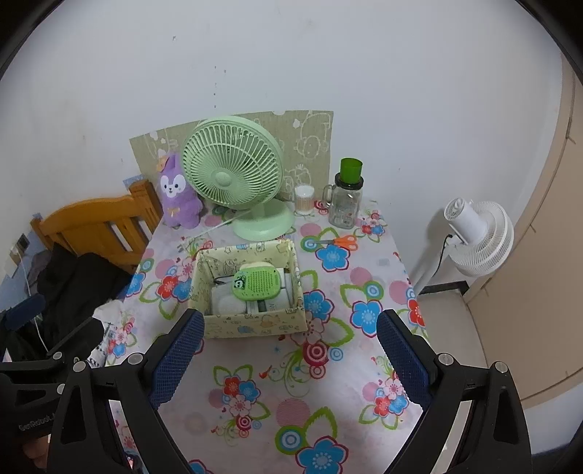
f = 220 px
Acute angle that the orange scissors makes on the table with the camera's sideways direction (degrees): 1
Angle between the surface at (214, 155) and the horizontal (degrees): 88
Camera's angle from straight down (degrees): 45
